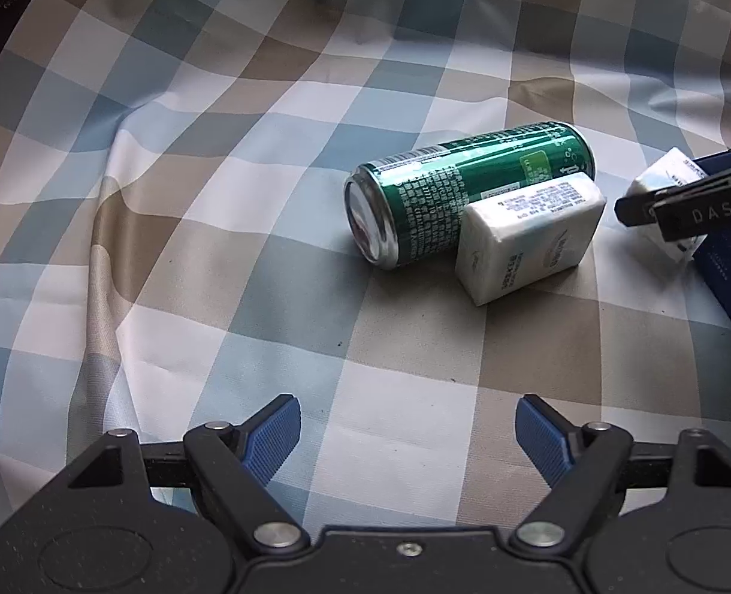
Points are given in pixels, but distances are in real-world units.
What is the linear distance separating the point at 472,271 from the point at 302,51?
1.078 ft

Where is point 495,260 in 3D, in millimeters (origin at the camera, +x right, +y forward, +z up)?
(59, 197, 17)

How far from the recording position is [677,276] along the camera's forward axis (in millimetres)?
236

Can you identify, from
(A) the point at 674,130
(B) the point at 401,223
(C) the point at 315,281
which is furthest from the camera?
(A) the point at 674,130

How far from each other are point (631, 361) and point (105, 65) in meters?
0.484

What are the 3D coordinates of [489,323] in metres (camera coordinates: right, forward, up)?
(0.062, 0.221, -0.014)

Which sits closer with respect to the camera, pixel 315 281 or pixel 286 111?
pixel 315 281

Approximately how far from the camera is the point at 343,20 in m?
0.418

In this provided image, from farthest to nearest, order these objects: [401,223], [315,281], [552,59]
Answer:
[552,59]
[315,281]
[401,223]

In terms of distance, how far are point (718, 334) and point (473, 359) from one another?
6.36 inches

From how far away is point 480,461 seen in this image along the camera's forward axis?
18.3cm

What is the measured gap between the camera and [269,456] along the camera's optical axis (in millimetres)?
118

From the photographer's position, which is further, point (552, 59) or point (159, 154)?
point (552, 59)

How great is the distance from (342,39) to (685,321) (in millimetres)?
412

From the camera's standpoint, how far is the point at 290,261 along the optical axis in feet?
0.802

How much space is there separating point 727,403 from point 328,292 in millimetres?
234

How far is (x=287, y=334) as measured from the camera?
0.721ft

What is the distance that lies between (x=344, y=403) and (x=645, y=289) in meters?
0.187

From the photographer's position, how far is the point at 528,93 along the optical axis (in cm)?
34.9

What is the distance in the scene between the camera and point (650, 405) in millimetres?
190

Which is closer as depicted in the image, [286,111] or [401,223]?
[401,223]

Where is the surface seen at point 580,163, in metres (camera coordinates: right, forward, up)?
(0.124, 0.232, 0.079)

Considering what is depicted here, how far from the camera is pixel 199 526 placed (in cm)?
6.1
